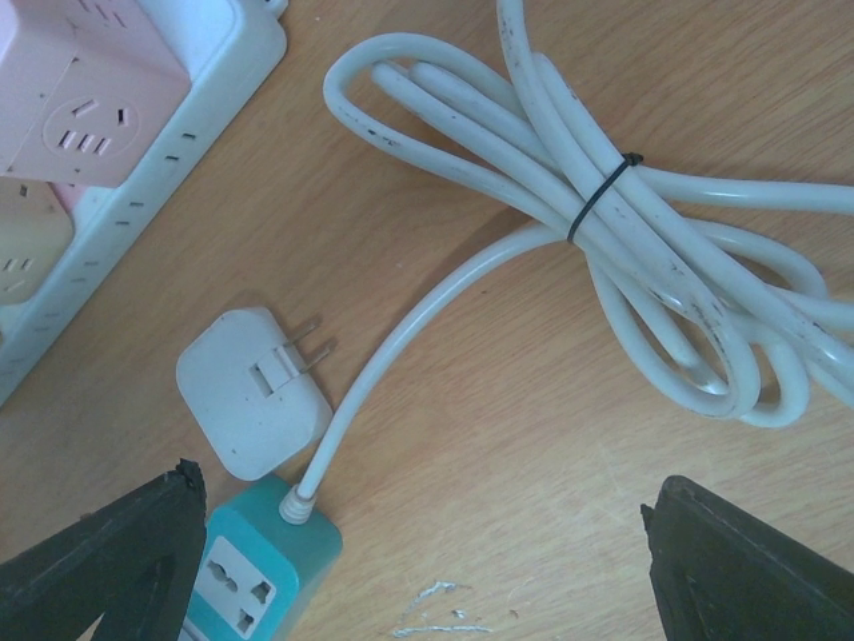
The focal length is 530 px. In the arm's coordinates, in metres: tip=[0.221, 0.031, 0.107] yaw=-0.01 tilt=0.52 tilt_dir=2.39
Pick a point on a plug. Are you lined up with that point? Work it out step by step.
Plug: at (254, 397)
Spot straight below the gripper: (538, 383)
Error right in the picture ≈ -0.114 m
Error up in the picture ≈ -0.013 m
Picture right, in the arm's axes = (cos(yaw), sin(yaw)) = (cos(-0.01), sin(-0.01)) = (1.000, -0.010)
Picture up, in the arm's axes = (-sin(yaw), cos(yaw)) = (0.010, 1.000)
Move = error right × picture right + error up × picture up = -0.114 × (1.000, -0.010) + (-0.013) × (0.010, 1.000) = (-0.114, -0.012) m
Goal = tip + move = (0.221, 0.031) + (-0.114, -0.012) = (0.107, 0.019) m
Distance to move = √((-0.114)² + (-0.012)²) = 0.115 m
Lined up (within 0.02 m)? 0.115 ≥ 0.02, so no
